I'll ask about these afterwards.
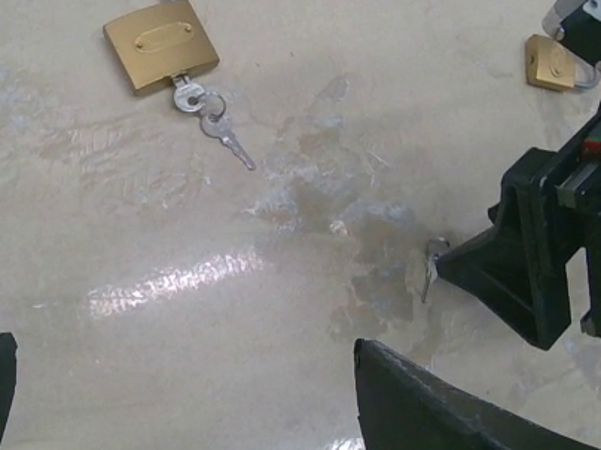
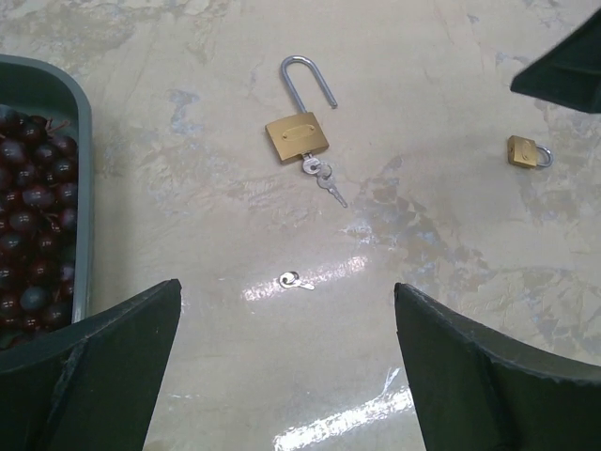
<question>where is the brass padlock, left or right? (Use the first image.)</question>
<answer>Right.</answer>
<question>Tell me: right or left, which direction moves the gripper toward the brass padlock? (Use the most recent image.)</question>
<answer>Right.</answer>
